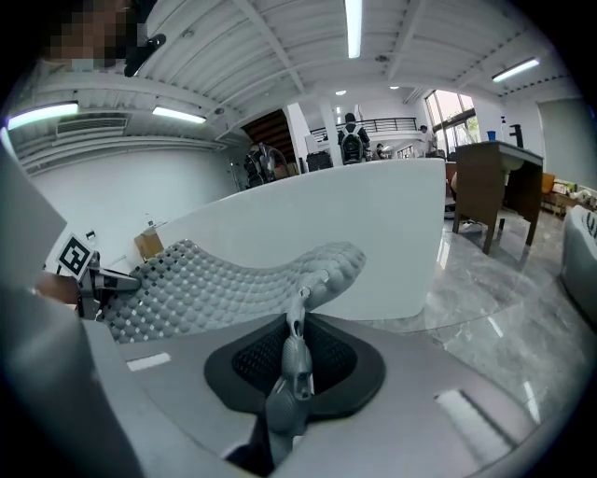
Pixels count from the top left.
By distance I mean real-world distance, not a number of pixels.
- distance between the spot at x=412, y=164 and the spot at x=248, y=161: 274.6 cm
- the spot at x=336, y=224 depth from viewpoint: 36.9 cm
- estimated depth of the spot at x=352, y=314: 48.4 cm
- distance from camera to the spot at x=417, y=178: 26.9 cm
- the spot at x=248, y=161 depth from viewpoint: 234.6 cm
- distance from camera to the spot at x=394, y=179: 28.7 cm
